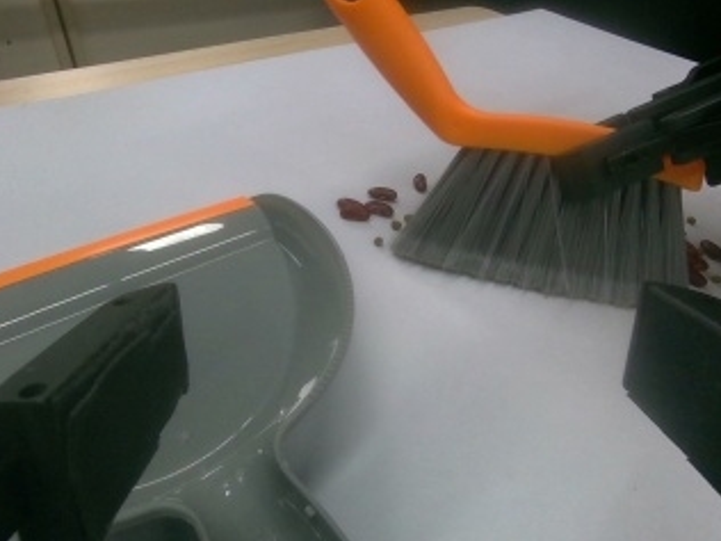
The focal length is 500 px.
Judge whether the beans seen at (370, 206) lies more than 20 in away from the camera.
no
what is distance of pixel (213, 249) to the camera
9.2 in
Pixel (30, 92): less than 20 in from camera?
yes
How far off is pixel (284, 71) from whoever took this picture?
16.1 in
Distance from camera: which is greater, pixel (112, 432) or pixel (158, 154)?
pixel (158, 154)
